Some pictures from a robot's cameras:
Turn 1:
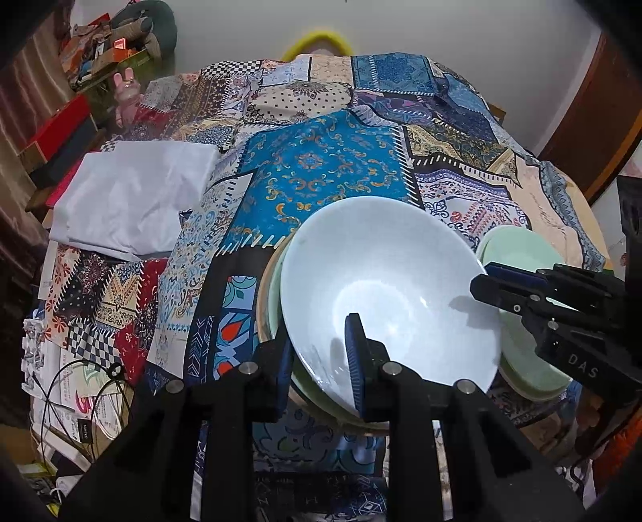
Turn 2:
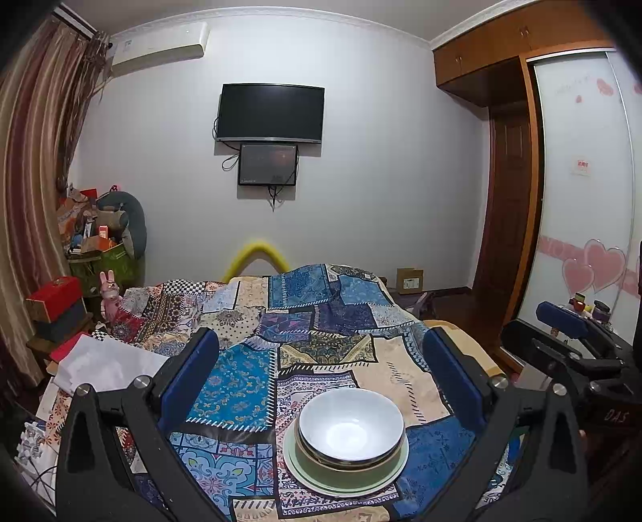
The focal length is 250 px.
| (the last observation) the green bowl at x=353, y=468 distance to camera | 22 centimeters. |
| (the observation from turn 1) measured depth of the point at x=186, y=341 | 19 centimeters. |
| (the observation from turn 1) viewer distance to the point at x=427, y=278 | 16 centimeters. |
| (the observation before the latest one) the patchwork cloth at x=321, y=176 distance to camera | 26 centimeters. |
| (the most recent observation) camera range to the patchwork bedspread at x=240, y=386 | 45 centimeters. |
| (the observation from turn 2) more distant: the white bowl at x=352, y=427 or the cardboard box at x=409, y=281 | The cardboard box. |
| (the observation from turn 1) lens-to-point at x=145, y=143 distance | 41 centimeters. |
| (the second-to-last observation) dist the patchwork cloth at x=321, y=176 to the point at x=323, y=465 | 27 centimeters. |
